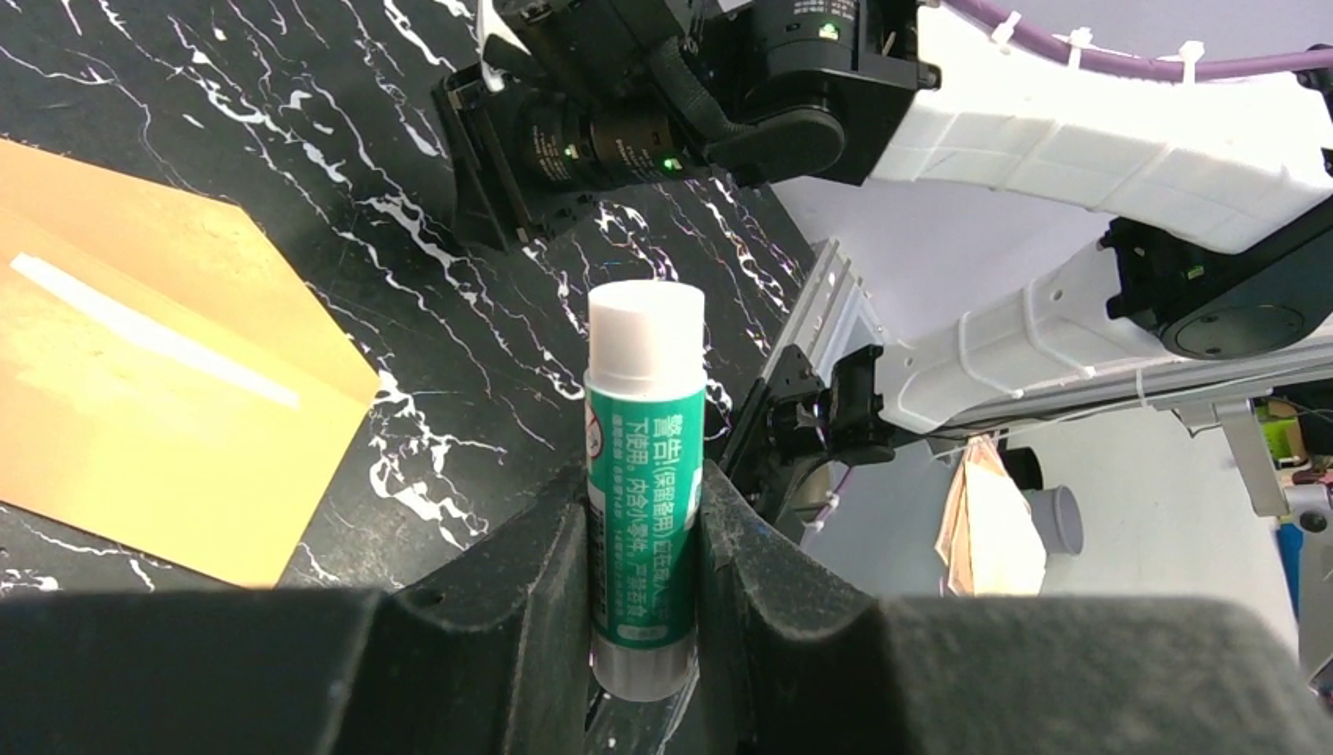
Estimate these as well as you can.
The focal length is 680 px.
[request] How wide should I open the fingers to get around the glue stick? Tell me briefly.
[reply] 18 mm, roughly.
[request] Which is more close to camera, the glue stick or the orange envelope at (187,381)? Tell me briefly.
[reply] The glue stick.
